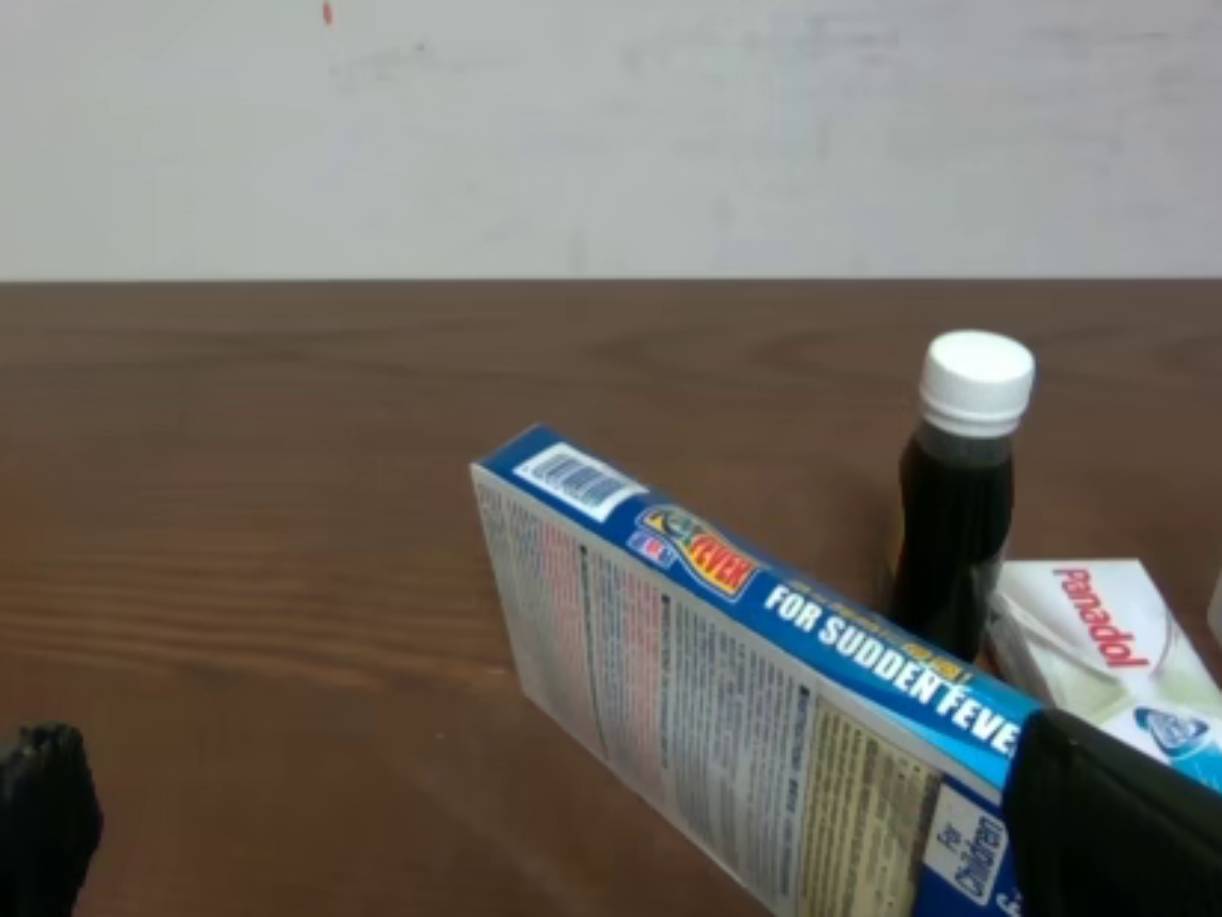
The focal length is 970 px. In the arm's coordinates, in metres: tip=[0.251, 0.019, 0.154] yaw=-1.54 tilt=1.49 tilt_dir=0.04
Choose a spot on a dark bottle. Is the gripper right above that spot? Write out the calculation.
Dark bottle: at (977, 375)
Going straight down, the gripper lands: below the image
Offset right in the image ≈ 0.124 m
Offset up in the image ≈ 0.176 m
Image right, in the arm's axes = (cos(yaw), sin(yaw)) = (cos(-1.54), sin(-1.54)) = (0.031, -1.000)
Image up, in the arm's axes = (-sin(yaw), cos(yaw)) = (1.000, 0.031)
Move = offset right × image right + offset up × image up = 0.124 × (0.031, -1.000) + 0.176 × (1.000, 0.031) = (0.180, -0.119) m
Goal = tip + move = (0.251, 0.019) + (0.180, -0.119) = (0.431, -0.100) m
Length of the move = √(0.180² + (-0.119)²) = 0.216 m
Lined up (within 0.02 m)? 0.216 ≥ 0.02, so no
